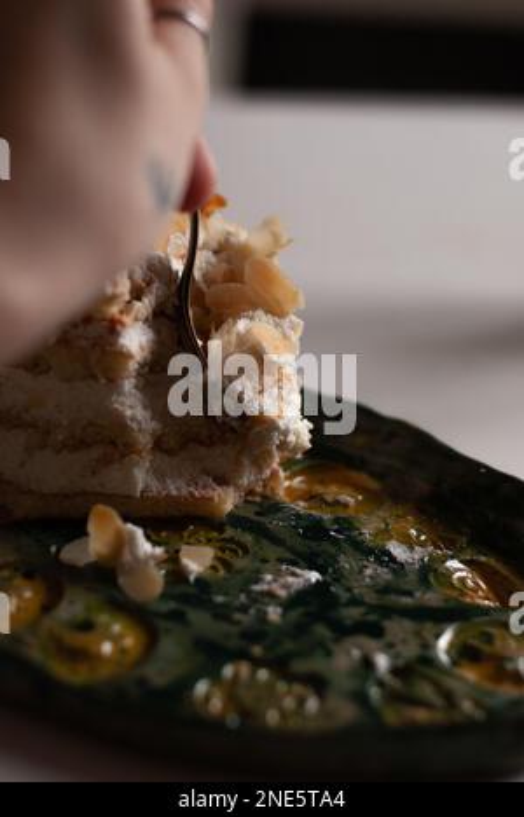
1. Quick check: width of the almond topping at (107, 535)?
about 0.9cm
